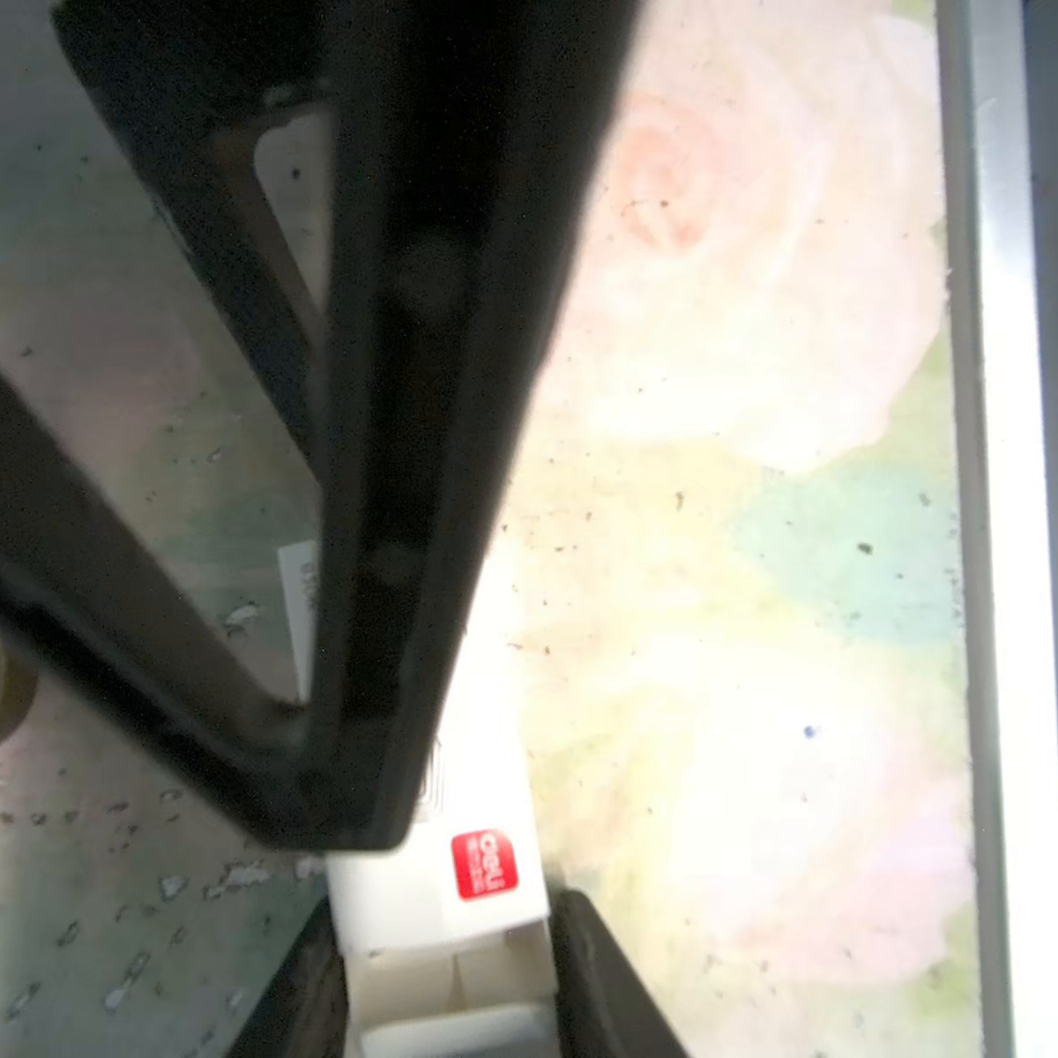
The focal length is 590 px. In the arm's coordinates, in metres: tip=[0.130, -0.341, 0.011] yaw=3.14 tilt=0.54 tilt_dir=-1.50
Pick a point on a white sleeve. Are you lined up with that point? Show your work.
White sleeve: at (474, 906)
Spot straight below the gripper: (441, 921)
Error right in the picture ≈ 0.005 m
Error up in the picture ≈ 0.008 m
Picture right, in the arm's axes = (cos(yaw), sin(yaw)) = (cos(3.14), sin(3.14)) = (-1.000, 0.002)
Picture up, in the arm's axes = (-sin(yaw), cos(yaw)) = (-0.002, -1.000)
Move = error right * picture right + error up * picture up = 0.005 * (-1.000, 0.002) + 0.008 * (-0.002, -1.000) = (-0.005, -0.008) m
Target = tip + move = (0.130, -0.341) + (-0.005, -0.008) = (0.125, -0.349) m
Length of the move = sqrt((-0.005)^2 + (-0.008)^2) = 0.009 m
Lined up (within 0.02 m)? 0.009 < 0.02, so yes
